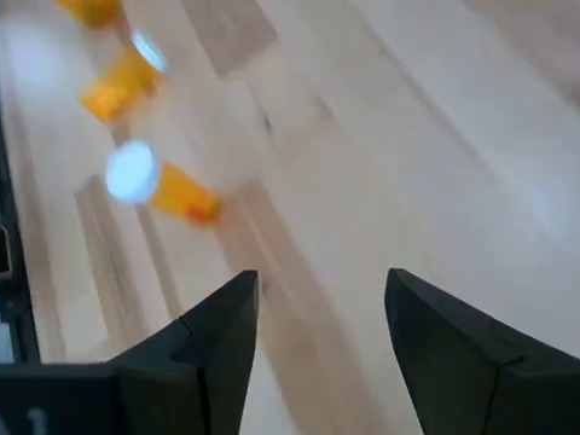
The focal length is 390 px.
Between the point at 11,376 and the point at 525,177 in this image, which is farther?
the point at 525,177

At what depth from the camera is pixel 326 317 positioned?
0.608 ft

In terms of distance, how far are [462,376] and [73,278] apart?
0.25 m

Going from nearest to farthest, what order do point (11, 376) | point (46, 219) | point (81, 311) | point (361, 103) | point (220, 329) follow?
point (11, 376), point (220, 329), point (361, 103), point (81, 311), point (46, 219)

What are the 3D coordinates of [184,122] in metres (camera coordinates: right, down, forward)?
(-0.067, -0.060, 0.247)

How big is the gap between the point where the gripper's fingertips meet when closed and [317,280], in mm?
83

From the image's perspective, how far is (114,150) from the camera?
26.5 cm

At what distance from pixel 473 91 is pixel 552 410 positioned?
0.554 feet

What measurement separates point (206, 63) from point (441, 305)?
22.5 centimetres

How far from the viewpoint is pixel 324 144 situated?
0.21m

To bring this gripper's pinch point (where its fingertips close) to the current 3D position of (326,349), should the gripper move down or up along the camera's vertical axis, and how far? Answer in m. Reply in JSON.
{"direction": "down", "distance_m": 0.043}

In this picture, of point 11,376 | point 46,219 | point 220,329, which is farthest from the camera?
point 46,219

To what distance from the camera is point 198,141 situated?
240 mm

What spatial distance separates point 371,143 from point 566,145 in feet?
0.27

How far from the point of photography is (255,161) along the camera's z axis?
221mm

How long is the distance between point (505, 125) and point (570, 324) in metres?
0.09

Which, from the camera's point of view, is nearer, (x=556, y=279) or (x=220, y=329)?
(x=220, y=329)

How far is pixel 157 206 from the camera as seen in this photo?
0.18m

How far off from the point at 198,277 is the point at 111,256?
0.224 feet

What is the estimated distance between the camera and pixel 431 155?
184mm

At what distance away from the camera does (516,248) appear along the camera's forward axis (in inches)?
6.39

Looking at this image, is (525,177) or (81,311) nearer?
(525,177)

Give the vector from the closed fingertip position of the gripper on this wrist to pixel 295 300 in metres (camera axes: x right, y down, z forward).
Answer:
(-0.007, 0.022, 0.084)

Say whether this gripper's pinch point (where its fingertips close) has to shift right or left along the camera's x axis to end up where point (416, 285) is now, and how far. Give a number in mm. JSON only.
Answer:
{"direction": "right", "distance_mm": 21}

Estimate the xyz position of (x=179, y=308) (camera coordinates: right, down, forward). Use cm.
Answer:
(-6.2, 5.1, 21.7)

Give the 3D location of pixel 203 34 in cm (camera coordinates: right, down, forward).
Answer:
(-5.8, -12.2, 25.9)

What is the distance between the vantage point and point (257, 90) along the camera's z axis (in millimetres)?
232
